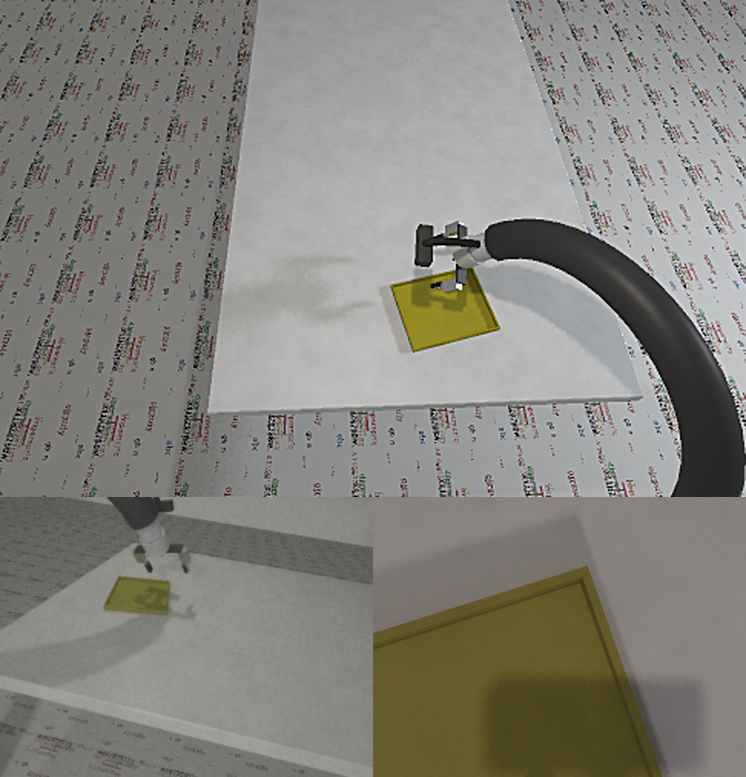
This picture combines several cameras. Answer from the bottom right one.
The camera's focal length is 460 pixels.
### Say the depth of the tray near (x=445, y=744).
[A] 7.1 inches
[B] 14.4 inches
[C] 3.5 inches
A

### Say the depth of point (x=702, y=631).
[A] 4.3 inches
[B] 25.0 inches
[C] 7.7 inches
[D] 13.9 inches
C

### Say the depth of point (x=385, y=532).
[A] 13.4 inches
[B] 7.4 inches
B

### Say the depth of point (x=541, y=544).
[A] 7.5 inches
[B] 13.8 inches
A

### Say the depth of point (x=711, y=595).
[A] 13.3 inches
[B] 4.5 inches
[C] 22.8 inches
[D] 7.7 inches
D

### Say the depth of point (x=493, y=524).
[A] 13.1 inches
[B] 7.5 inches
B

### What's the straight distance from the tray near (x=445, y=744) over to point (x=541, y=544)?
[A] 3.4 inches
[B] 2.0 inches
A

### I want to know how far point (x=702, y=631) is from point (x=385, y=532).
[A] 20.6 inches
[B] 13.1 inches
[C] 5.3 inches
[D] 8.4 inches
C

